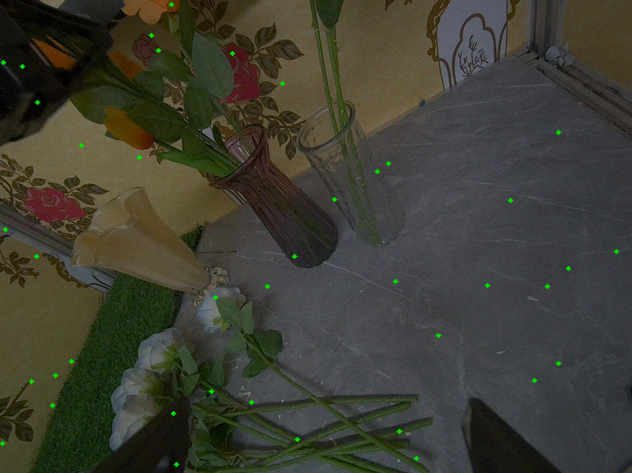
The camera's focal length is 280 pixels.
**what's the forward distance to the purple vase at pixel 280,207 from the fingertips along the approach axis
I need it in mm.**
323

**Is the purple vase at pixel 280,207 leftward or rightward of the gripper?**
left

